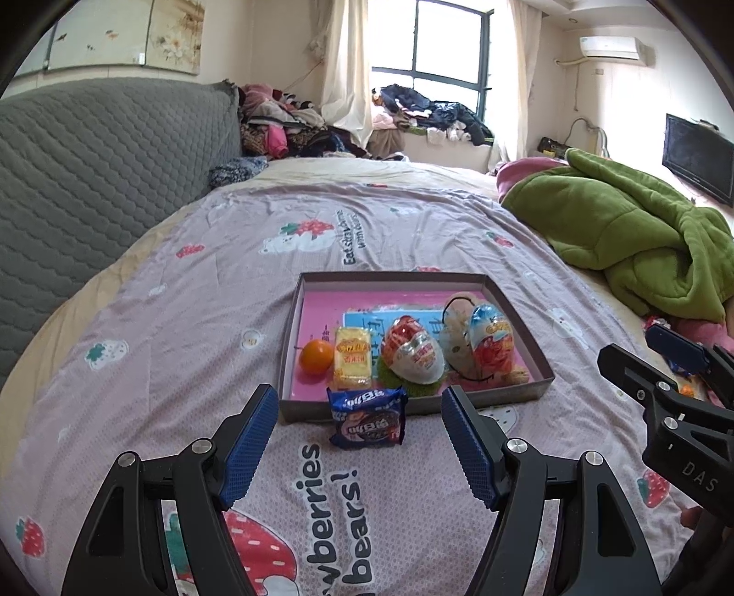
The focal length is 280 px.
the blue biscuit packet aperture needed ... 6cm
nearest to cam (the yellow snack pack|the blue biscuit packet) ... The blue biscuit packet
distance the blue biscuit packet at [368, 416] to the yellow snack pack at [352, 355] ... 9cm
